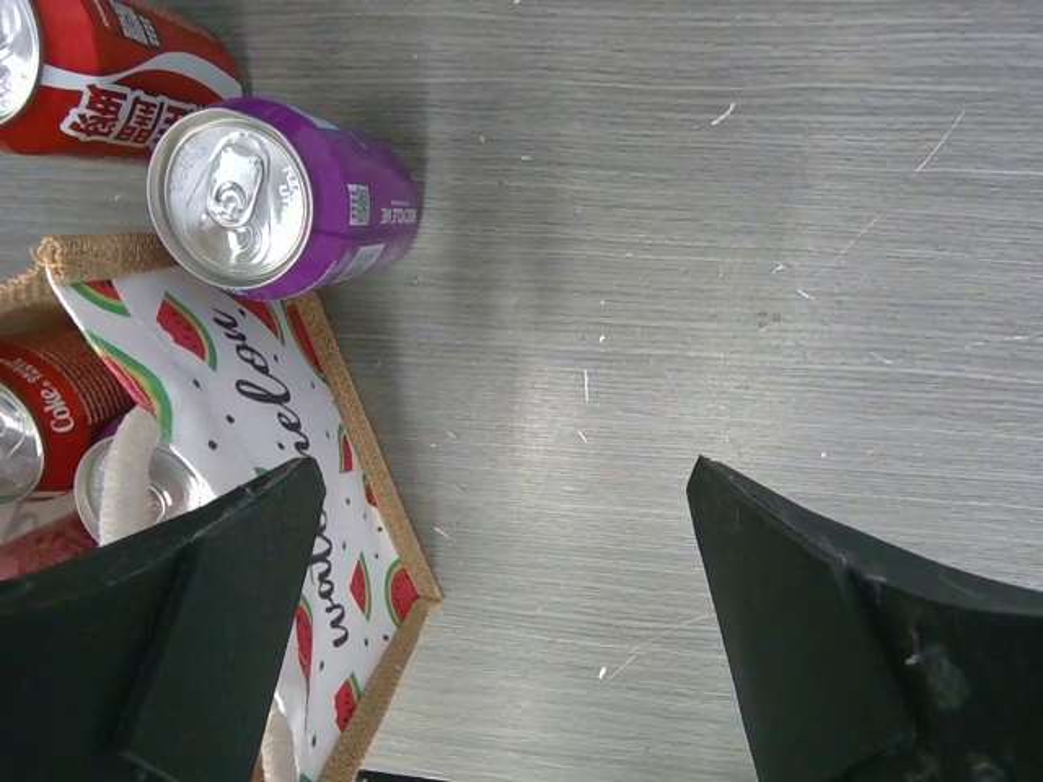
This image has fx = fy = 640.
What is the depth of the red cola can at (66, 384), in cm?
25.2
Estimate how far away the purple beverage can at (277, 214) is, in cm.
20.4
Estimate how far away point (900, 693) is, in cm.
6.9
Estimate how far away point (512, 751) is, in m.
0.39
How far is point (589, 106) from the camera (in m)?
0.28
